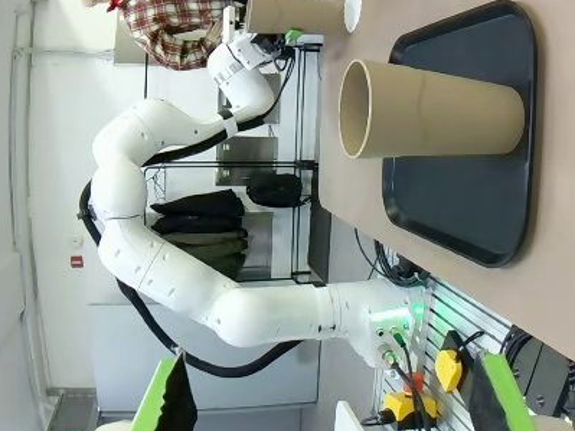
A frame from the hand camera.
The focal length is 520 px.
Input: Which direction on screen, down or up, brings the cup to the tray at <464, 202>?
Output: down
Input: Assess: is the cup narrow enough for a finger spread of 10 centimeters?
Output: yes
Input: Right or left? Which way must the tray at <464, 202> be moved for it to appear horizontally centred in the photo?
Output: left
